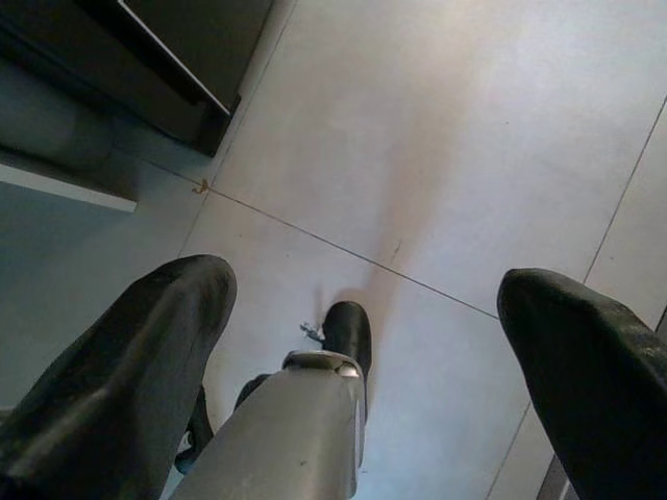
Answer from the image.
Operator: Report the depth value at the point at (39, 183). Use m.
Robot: 0.496 meters
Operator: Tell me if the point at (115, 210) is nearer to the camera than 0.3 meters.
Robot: nope
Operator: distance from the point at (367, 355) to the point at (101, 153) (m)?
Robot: 0.517 meters
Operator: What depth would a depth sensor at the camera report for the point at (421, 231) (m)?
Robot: 0.616 meters
